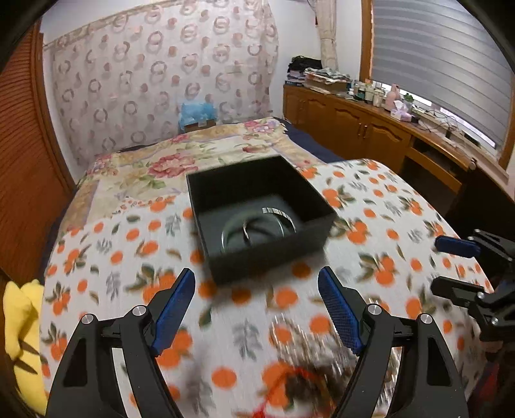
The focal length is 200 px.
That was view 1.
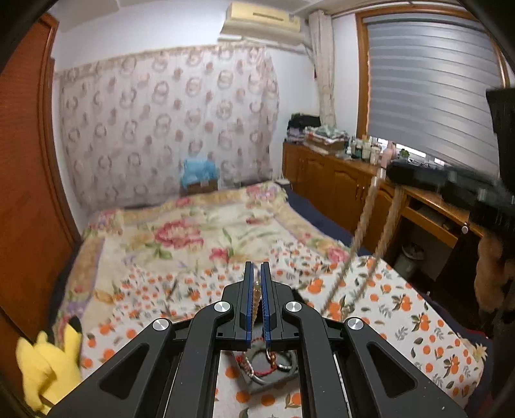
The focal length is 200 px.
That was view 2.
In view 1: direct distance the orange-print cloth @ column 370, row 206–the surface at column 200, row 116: 1.863m
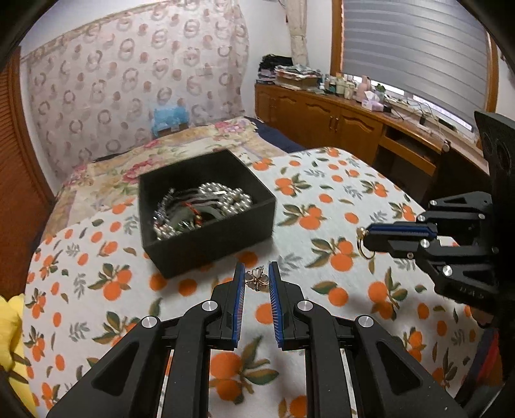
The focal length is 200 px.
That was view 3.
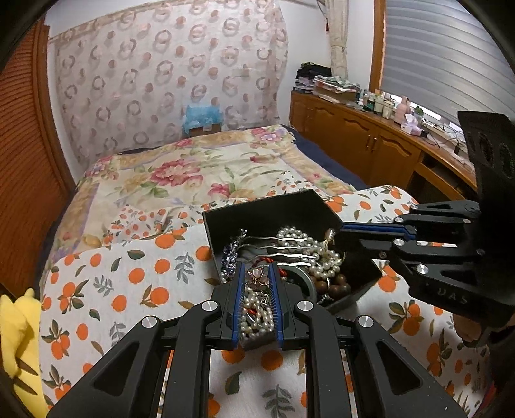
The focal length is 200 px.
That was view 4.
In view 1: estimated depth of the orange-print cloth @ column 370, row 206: 0.274m
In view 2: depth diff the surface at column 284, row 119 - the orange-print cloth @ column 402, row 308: 1.755m
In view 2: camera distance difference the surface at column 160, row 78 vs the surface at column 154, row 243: 0.412m
